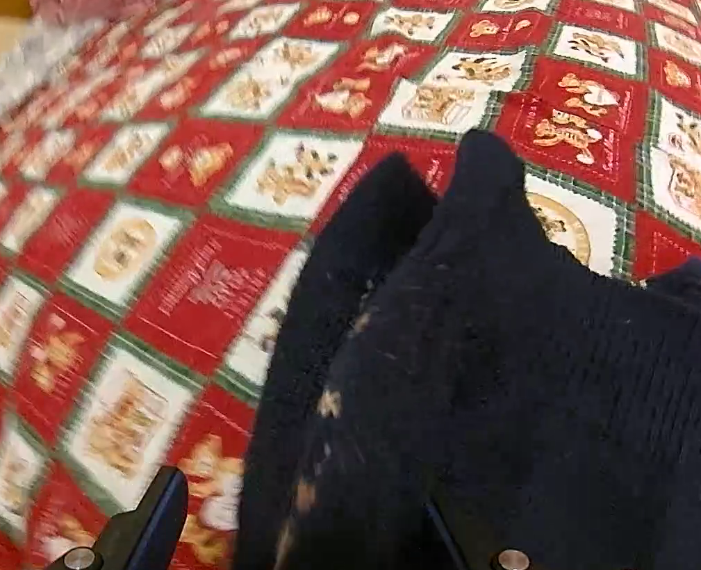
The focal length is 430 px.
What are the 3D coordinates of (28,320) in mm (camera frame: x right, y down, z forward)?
(-255, 17, 271)

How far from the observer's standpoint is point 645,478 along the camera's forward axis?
0.12 m

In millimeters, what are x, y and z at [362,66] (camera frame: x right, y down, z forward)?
(16, -195, 344)

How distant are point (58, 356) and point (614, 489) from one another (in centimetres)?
32.2

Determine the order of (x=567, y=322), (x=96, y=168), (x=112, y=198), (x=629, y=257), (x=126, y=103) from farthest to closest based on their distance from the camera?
1. (x=126, y=103)
2. (x=96, y=168)
3. (x=112, y=198)
4. (x=629, y=257)
5. (x=567, y=322)

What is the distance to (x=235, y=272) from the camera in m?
0.24

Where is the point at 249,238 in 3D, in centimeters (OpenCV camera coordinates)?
(-6.0, -2.9, 25.4)

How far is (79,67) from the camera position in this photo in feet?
2.11

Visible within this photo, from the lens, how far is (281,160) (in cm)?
29.0

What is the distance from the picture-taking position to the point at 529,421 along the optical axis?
0.14 metres

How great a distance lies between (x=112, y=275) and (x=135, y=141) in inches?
6.58

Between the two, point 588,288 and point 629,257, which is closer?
point 588,288

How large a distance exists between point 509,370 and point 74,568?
141mm

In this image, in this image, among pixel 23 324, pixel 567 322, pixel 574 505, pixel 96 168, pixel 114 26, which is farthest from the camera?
pixel 114 26

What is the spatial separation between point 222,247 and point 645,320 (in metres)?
0.23

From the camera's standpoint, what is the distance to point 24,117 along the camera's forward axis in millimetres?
587

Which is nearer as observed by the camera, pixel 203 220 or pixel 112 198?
pixel 203 220

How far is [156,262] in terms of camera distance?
262 mm

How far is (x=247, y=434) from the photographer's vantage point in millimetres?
183

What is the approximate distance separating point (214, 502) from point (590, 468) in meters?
0.16

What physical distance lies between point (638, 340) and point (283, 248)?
0.614 ft

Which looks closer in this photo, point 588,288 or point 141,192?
point 588,288

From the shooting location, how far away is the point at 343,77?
1.114 ft
